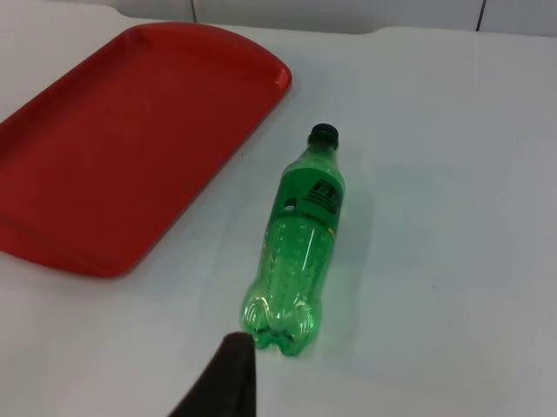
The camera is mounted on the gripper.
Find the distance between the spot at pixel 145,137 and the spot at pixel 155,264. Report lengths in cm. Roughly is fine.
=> 18 cm
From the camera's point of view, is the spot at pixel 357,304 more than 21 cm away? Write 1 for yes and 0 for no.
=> 1
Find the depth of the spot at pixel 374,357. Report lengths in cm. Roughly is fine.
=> 42 cm
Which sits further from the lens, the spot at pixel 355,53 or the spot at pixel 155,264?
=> The spot at pixel 355,53
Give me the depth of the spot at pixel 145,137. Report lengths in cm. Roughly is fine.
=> 60 cm
